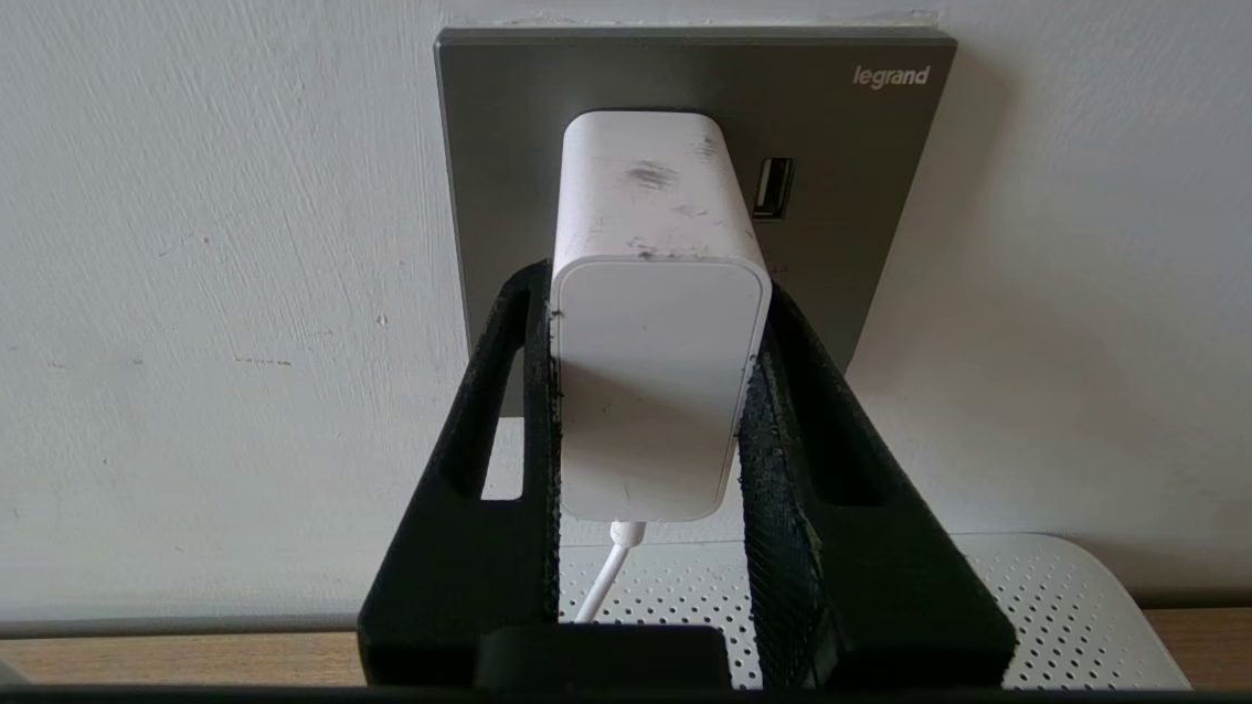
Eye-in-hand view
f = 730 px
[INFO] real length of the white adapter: 0.067 meters
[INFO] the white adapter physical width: 0.028 meters
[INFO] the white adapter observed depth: 0.094 meters
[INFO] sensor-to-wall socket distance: 0.121 meters
